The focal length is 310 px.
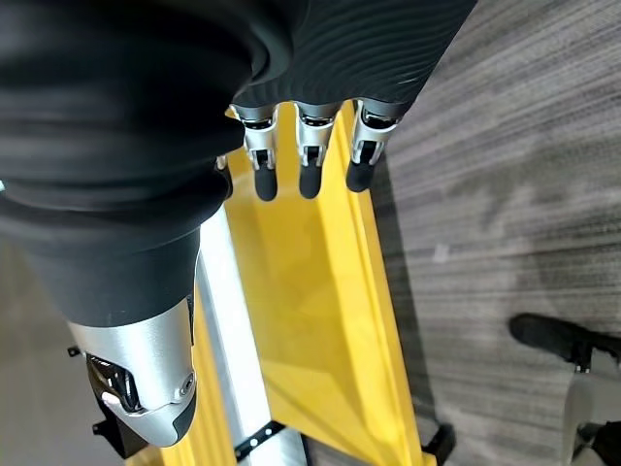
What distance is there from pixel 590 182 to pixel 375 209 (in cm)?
36.7

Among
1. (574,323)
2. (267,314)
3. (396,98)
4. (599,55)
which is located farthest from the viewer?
(267,314)

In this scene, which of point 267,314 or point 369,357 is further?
point 267,314

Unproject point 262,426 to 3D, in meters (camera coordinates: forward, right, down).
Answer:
(0.871, -0.096, 0.506)

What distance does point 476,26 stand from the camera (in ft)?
1.69

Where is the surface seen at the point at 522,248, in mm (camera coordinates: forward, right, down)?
(537, 395, 0)

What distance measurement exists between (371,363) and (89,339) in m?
0.57

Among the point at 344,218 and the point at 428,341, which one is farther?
the point at 428,341

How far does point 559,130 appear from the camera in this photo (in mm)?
472

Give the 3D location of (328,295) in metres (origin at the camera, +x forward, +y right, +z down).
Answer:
(0.620, 0.065, 0.096)

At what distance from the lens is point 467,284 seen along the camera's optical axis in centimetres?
61.2

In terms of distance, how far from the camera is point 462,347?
2.107ft

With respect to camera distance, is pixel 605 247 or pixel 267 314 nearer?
pixel 605 247

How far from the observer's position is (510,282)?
1.832 ft

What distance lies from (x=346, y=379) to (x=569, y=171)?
52.6 cm

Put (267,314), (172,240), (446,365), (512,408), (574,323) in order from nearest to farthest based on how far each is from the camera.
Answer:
1. (172,240)
2. (574,323)
3. (512,408)
4. (446,365)
5. (267,314)

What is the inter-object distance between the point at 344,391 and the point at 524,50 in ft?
2.24

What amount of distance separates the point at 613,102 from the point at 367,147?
20.25 inches

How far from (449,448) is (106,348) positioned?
0.81 meters

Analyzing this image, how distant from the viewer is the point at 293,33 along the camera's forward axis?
6.4 cm

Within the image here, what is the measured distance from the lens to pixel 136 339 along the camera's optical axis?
7.5cm

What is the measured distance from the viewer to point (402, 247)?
69.5cm

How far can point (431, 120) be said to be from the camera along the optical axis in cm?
59.6
